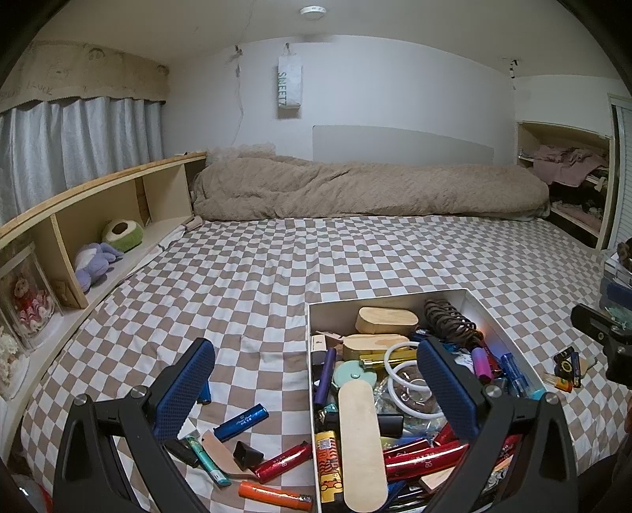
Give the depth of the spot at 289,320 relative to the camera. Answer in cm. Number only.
48
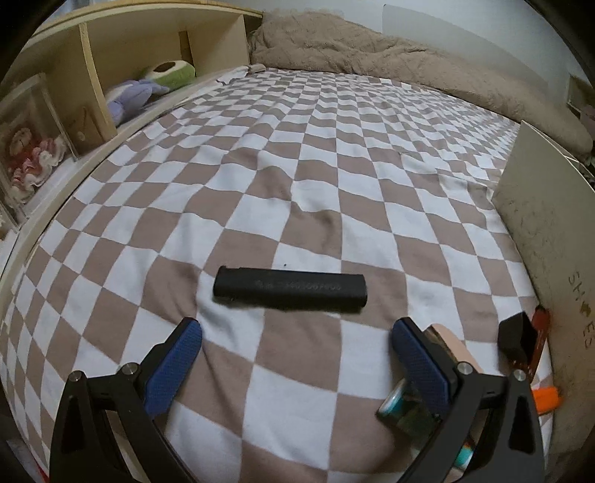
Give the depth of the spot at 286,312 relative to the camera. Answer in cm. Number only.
11
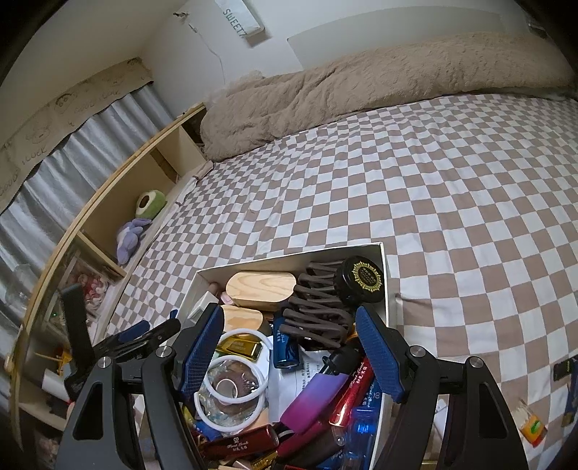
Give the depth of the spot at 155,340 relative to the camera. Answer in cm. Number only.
18
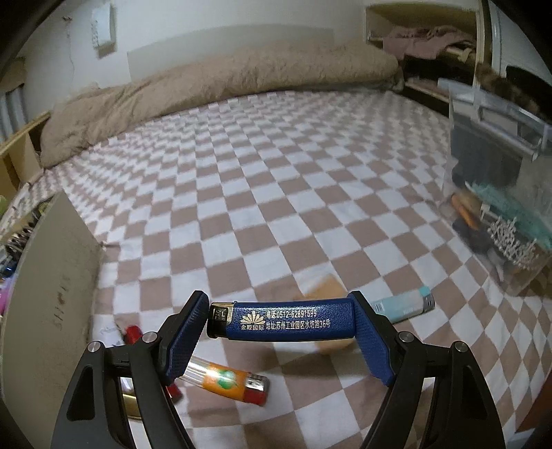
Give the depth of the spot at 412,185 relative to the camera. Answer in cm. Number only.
29
